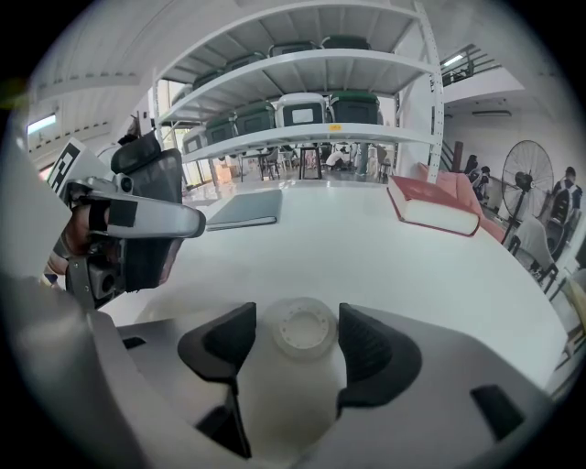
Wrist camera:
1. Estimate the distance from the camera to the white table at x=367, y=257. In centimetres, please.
16.6 centimeters
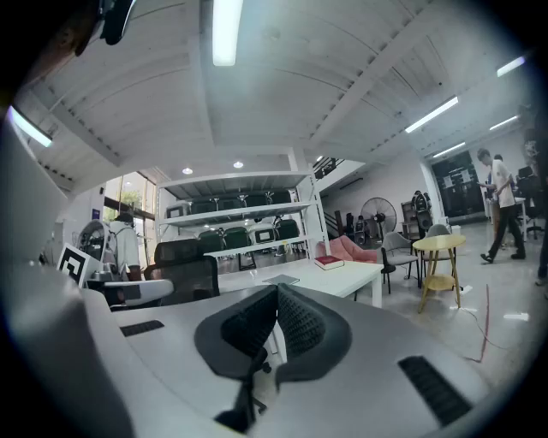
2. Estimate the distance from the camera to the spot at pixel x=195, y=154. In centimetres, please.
202.5 centimeters
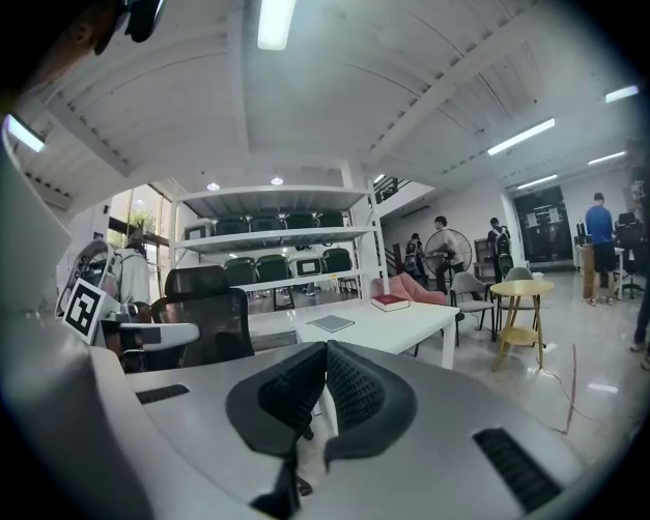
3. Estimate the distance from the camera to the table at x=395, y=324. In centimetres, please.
71.0 centimeters
